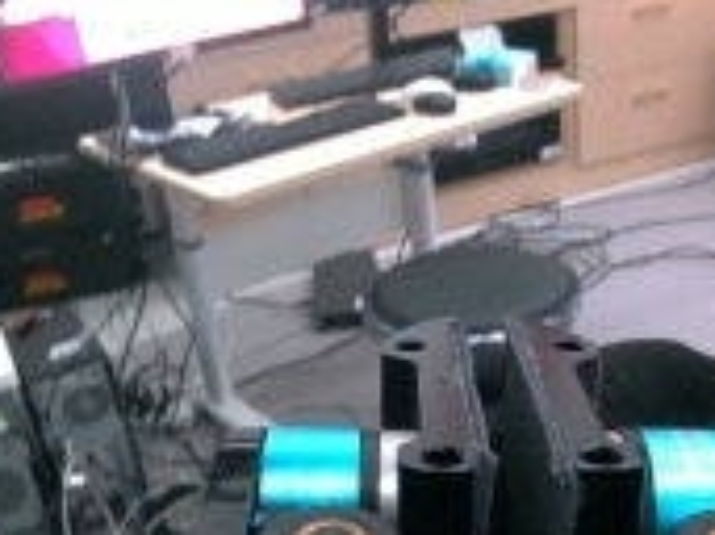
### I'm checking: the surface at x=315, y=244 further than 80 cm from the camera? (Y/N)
Y.

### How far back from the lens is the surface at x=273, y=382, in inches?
83.7 in.

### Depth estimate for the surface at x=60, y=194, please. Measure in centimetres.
265.7 cm.

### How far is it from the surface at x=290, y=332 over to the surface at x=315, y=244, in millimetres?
406 mm.

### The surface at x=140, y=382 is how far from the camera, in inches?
84.0 in.

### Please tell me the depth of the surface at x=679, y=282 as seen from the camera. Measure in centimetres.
242.4 cm.

